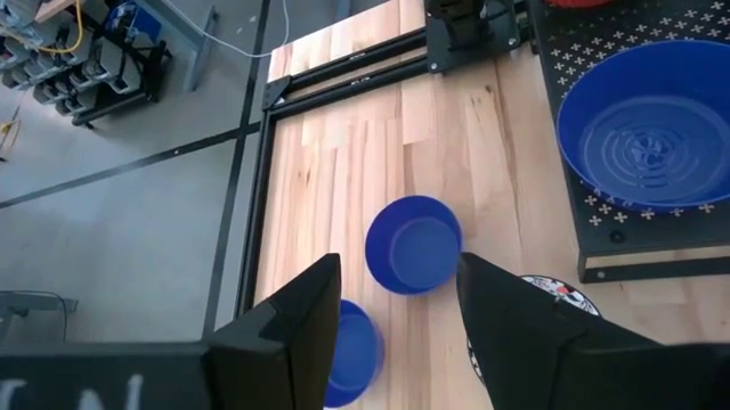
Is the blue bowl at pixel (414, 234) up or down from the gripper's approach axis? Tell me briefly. Shift down.
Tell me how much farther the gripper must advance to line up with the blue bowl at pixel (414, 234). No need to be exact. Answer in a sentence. The along-axis distance from the fingertips to the blue bowl at pixel (414, 234) works out to 341 mm.
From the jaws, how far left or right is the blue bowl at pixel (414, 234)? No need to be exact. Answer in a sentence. The side offset from the fingertips to the blue bowl at pixel (414, 234) works out to 48 mm right.
